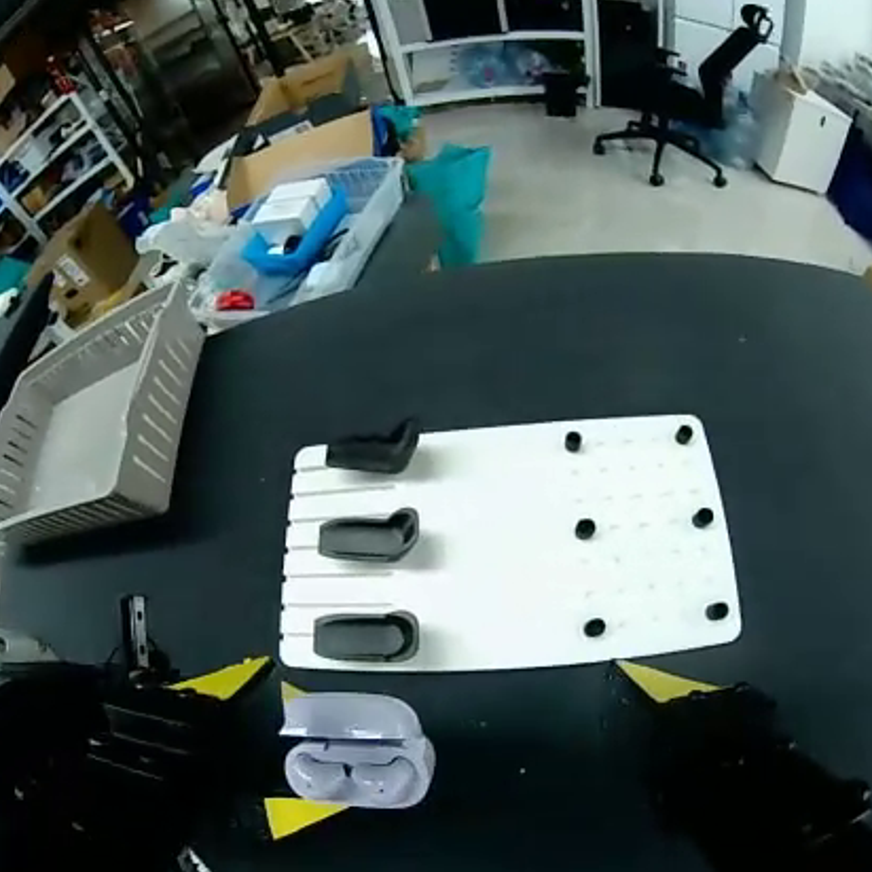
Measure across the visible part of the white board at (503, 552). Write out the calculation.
Actual size ≈ 15.8 cm
Edges: (492, 427), (514, 668)
Size in the image = √((514 - 492)² + (668 - 427)²) = 242 px
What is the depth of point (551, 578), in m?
0.263
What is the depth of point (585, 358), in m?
0.322
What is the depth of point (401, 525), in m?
0.263
